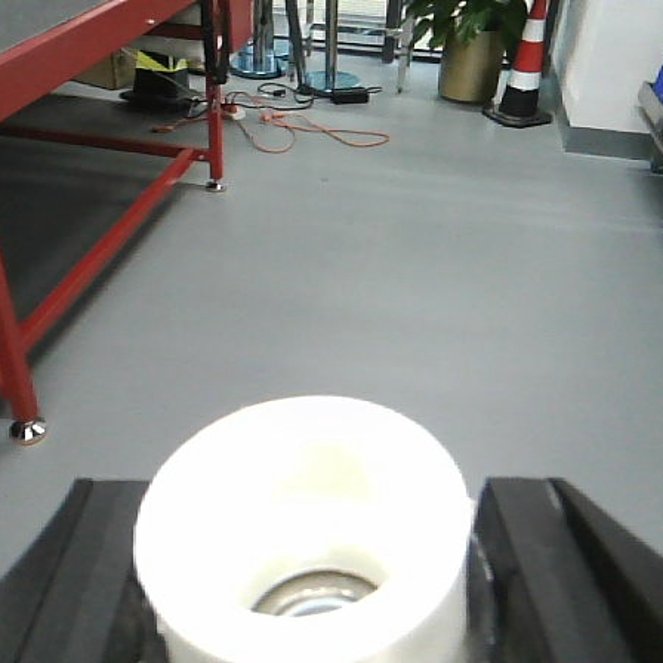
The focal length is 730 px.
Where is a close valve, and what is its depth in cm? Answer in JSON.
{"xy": [302, 548], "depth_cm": 11.8}
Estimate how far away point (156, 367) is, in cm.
184.7
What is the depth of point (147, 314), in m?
2.031
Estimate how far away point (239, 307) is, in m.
2.076
